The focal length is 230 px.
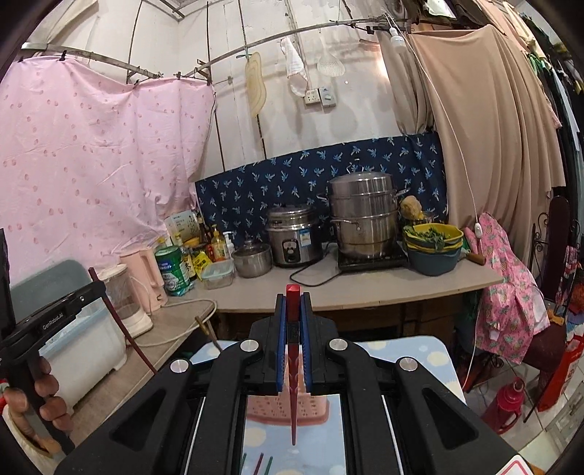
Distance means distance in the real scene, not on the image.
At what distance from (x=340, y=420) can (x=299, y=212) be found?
81.0 cm

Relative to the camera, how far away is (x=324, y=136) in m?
1.19

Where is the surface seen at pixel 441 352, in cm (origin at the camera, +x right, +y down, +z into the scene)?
(35.1, 25.4, 40.7)

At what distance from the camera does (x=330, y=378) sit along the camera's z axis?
6.5cm

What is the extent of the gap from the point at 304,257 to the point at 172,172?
33.32 inches

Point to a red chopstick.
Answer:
(293,365)

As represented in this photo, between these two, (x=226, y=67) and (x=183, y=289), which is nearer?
(x=183, y=289)

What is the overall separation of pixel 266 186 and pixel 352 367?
4.026 ft

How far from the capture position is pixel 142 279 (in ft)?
2.29

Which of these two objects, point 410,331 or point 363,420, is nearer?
point 363,420

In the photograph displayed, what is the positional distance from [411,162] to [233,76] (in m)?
1.22

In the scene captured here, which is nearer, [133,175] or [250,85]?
[133,175]

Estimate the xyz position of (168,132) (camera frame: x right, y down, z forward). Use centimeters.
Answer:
(-67.6, -61.5, 98.1)

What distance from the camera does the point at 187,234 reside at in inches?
47.88

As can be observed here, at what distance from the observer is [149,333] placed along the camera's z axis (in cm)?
59.4

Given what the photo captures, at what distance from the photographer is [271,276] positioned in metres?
1.00

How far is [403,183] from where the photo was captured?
1060 millimetres

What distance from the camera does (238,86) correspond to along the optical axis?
3.805ft
